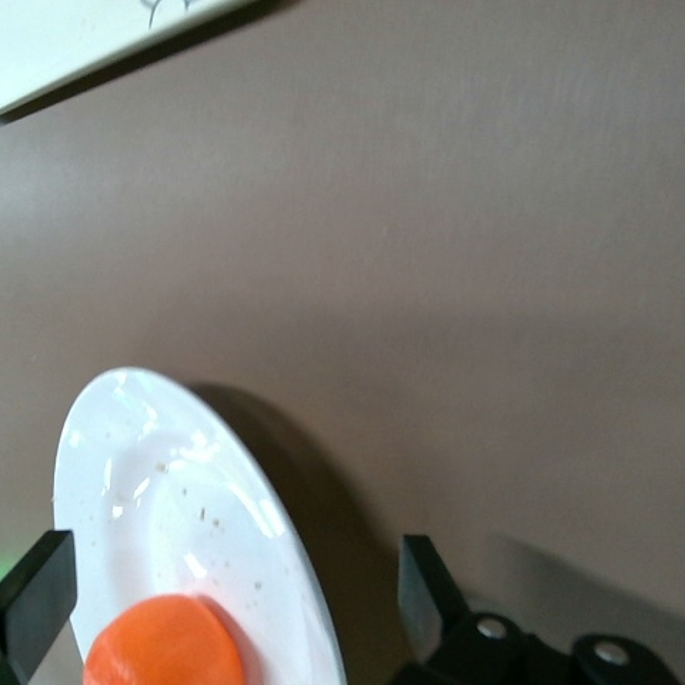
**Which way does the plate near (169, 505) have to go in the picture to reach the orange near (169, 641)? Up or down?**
down

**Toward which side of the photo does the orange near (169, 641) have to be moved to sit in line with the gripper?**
right

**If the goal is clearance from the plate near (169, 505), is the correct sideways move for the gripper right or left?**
right

